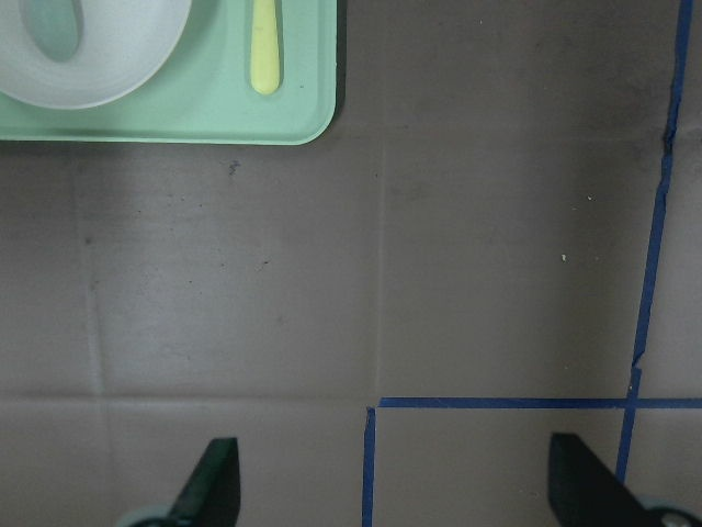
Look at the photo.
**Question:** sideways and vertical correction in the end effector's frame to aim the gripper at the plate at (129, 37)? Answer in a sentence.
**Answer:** Move the gripper 18.4 centimetres left and 20.6 centimetres up.

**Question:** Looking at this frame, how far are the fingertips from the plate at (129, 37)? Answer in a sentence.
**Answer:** It's 37.0 centimetres.

